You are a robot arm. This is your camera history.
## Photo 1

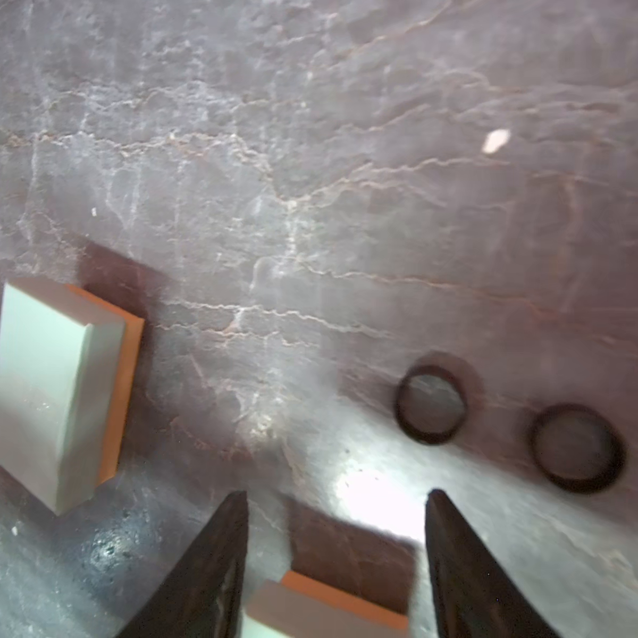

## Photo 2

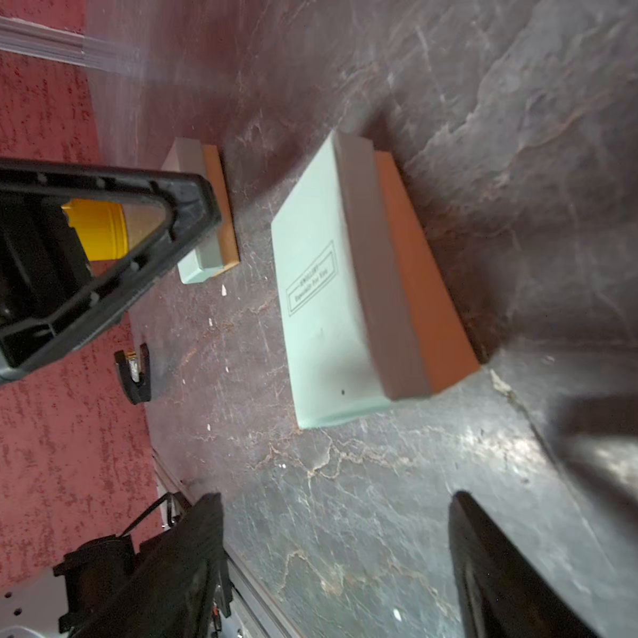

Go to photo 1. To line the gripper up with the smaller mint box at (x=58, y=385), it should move 0.106m to the left and 0.002m up.
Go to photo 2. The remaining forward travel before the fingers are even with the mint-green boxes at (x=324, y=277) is 0.043m.
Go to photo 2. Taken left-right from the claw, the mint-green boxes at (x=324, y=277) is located 0.003m to the left.
